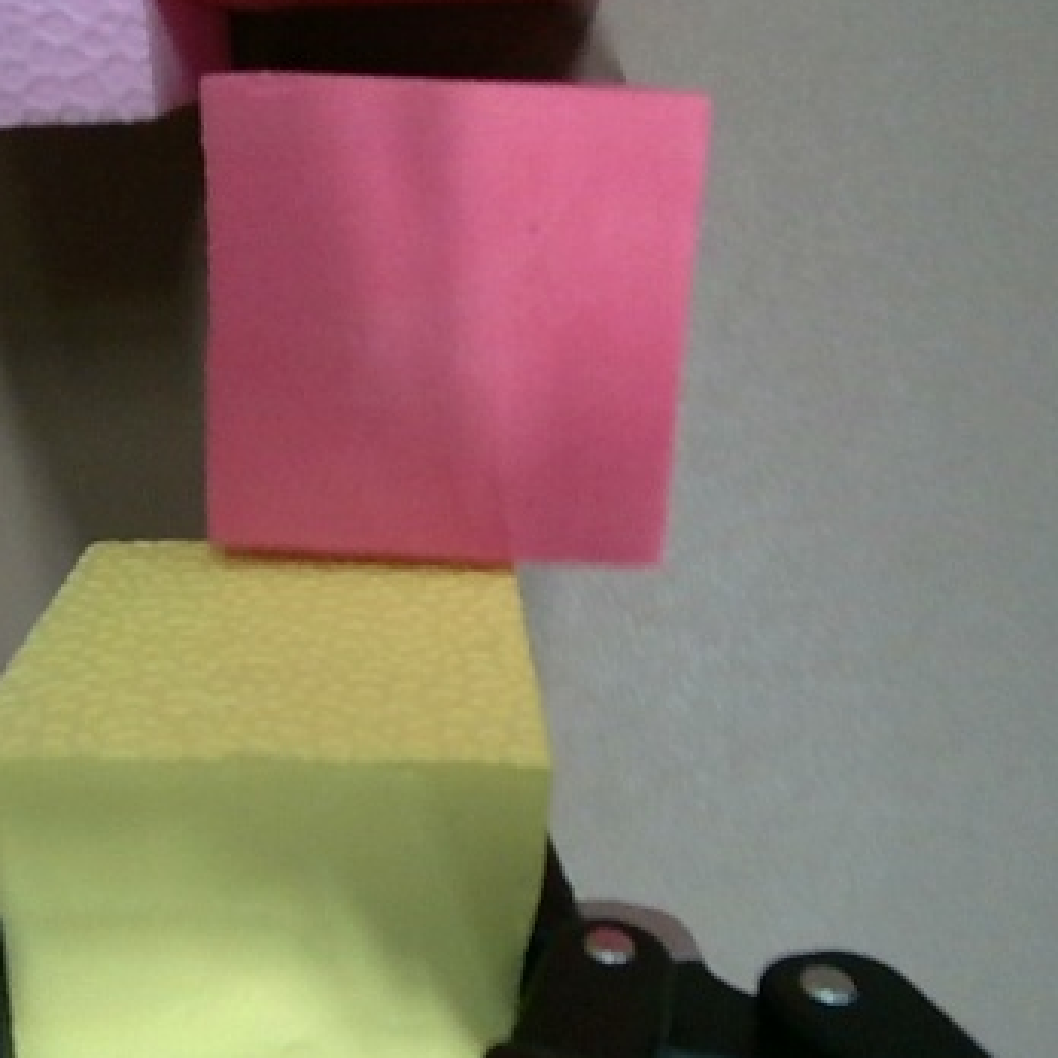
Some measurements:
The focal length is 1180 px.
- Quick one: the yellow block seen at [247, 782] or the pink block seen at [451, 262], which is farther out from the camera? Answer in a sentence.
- Between the pink block seen at [451, 262] and the yellow block seen at [247, 782], the more distant from the lens is the pink block.
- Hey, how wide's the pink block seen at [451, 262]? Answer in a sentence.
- In reality, the pink block seen at [451, 262] is 5.6 centimetres wide.
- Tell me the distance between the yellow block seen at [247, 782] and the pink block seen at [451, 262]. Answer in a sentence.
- The straight-line distance between the yellow block seen at [247, 782] and the pink block seen at [451, 262] is 6.3 centimetres.
